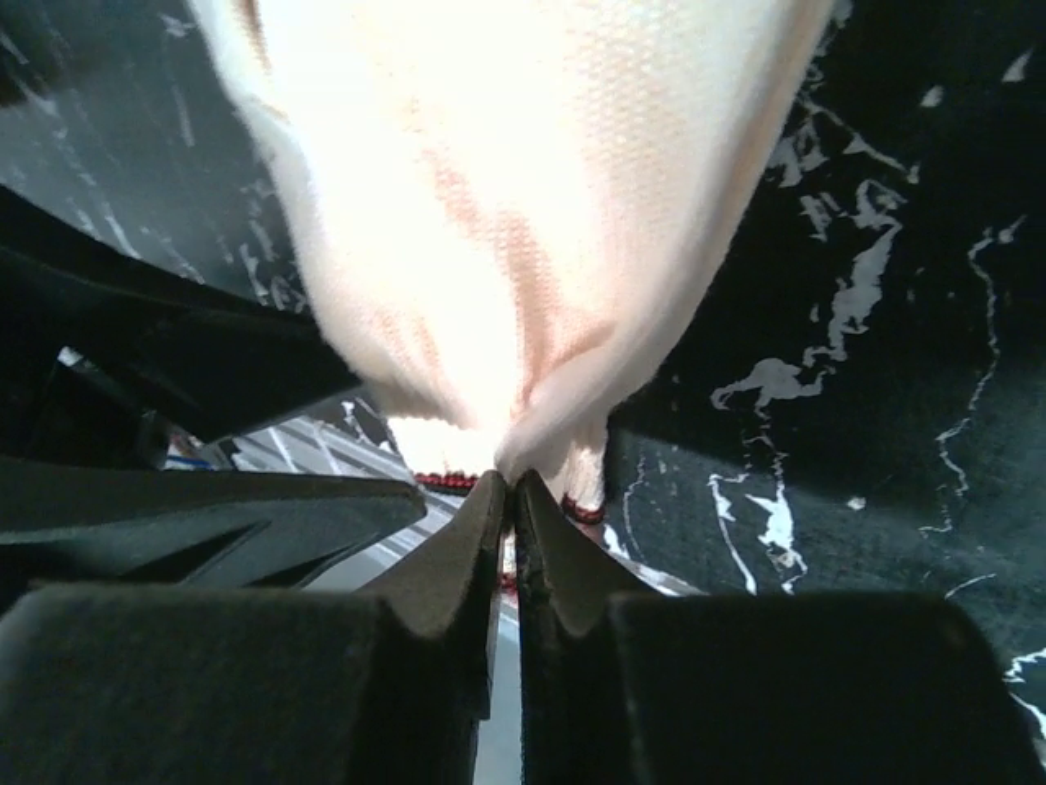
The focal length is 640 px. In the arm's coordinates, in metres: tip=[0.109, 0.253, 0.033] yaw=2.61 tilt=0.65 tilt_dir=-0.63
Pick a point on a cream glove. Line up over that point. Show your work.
Cream glove: pixel (514, 179)
Going straight down, the gripper lands at: (572, 422)
Gap right in the picture ≈ -0.006 m
Gap up in the picture ≈ 0.071 m
Picture right, in the arm's axes = (cos(yaw), sin(yaw)) = (cos(2.61), sin(2.61)) = (-0.862, 0.507)
Picture up, in the arm's axes = (-sin(yaw), cos(yaw)) = (-0.507, -0.862)
Move = gap right × picture right + gap up × picture up = -0.006 × (-0.862, 0.507) + 0.071 × (-0.507, -0.862) = (-0.031, -0.064) m
Target = tip + move = (0.109, 0.253) + (-0.031, -0.064) = (0.078, 0.189) m
Length of the move = √((-0.031)² + (-0.064)²) = 0.071 m
Lined up already (within 0.02 m)? 0.071 ≥ 0.02, so no
